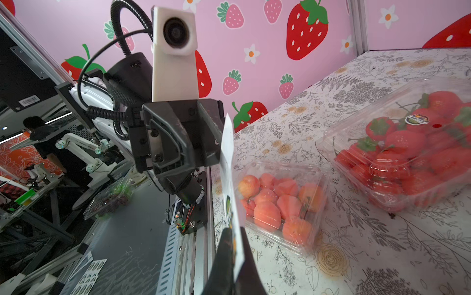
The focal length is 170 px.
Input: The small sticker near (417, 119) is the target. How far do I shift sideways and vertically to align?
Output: 24.7cm right / 1.7cm up
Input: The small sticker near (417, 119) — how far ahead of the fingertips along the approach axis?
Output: About 15.1cm
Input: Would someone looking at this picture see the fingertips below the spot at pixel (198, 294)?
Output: No
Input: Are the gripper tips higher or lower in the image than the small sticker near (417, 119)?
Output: Lower
